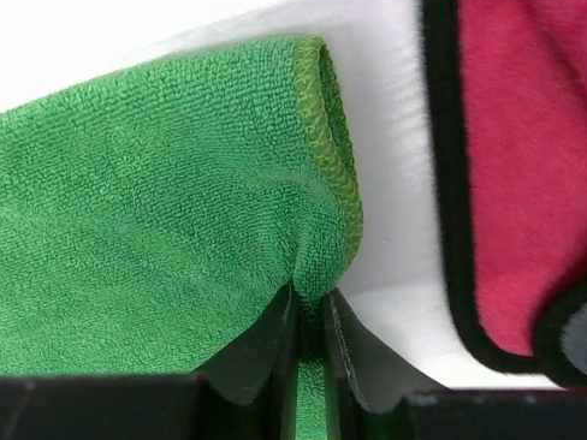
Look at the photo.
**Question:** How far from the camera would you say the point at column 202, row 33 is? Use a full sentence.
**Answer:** The point at column 202, row 33 sits 11.9 cm from the camera.

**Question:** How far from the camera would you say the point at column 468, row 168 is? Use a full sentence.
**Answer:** The point at column 468, row 168 sits 12.5 cm from the camera.

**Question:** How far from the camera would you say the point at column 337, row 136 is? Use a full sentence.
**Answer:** The point at column 337, row 136 sits 12.2 cm from the camera.

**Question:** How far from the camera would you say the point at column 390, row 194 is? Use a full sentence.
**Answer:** The point at column 390, row 194 sits 13.5 cm from the camera.

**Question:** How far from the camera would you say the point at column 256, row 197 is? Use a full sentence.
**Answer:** The point at column 256, row 197 sits 13.3 cm from the camera.

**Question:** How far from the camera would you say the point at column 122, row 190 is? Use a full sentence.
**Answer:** The point at column 122, row 190 sits 13.4 cm from the camera.

